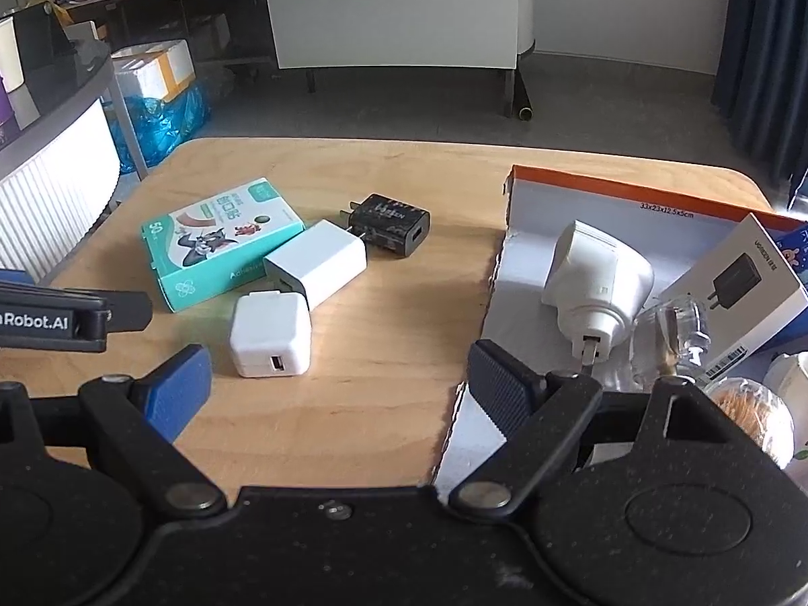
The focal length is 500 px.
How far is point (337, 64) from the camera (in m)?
1.19
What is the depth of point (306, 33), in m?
1.16
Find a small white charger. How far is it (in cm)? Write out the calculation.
Position in the image: (318, 261)
Endpoints: (297, 235), (339, 289)
Apparent span = √((339 - 297)² + (289 - 235)²) = 68 px
True span ≈ 4.2 cm
Distance from the camera = focal length · true span / apparent span = 500 · 4.2 / 68 = 30.9 cm
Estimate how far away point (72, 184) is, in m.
0.62
